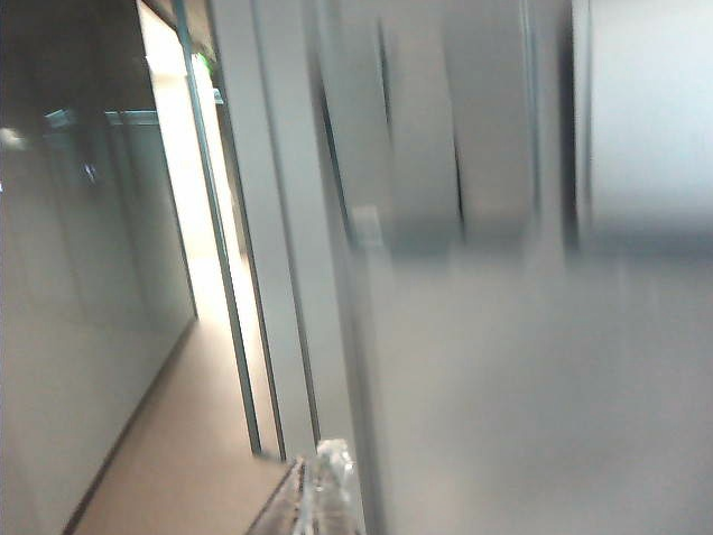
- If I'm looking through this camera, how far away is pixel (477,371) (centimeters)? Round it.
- I'd estimate 24 cm.
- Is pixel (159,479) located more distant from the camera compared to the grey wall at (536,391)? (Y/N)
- Y.
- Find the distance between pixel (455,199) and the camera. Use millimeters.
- Looks like 213 mm.
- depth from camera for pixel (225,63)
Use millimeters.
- 252 mm or so.
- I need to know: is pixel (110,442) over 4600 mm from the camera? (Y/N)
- N.
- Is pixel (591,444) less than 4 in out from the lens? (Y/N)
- N.
